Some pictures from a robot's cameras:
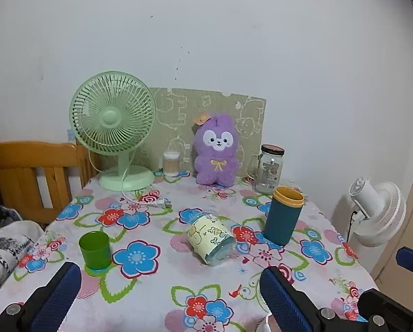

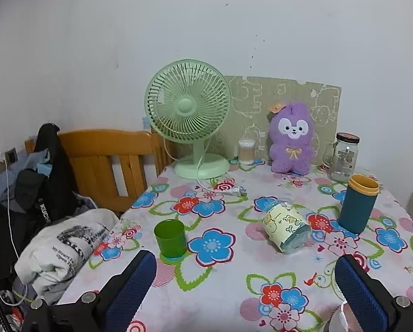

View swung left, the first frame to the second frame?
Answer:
Yes
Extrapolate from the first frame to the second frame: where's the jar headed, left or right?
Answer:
Right
